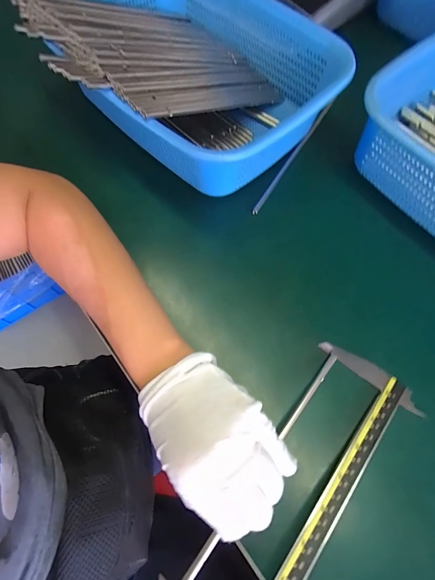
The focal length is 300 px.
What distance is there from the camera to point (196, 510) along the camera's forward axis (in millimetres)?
176

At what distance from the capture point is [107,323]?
22.0cm

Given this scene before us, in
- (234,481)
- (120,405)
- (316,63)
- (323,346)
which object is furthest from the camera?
(120,405)

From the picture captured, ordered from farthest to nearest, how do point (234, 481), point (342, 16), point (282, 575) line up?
point (342, 16) > point (282, 575) > point (234, 481)

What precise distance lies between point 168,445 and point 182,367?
0.162 feet

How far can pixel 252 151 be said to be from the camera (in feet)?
0.825

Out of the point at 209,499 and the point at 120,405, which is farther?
the point at 120,405

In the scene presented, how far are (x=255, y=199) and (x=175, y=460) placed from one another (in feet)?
0.824

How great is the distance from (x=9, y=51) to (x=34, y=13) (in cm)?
21.2

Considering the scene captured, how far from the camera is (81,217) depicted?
0.242 m

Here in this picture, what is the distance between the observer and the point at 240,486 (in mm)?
174

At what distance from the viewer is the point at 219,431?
177 millimetres

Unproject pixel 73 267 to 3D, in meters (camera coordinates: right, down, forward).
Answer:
(-0.110, -0.016, 0.222)

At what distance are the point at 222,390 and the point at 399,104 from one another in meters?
0.360

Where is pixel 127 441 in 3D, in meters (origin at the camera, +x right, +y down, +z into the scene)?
(-0.100, 0.168, 0.317)

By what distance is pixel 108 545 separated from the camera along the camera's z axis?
0.267 meters

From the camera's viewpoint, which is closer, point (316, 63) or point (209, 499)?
point (209, 499)

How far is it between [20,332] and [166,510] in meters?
0.743

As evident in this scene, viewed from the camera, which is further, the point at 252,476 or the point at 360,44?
the point at 360,44

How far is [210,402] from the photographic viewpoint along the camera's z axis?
7.53 inches

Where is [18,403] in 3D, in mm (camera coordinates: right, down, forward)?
(-203, 116, 287)

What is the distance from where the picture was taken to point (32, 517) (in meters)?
0.242

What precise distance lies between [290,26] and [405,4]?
0.595 ft
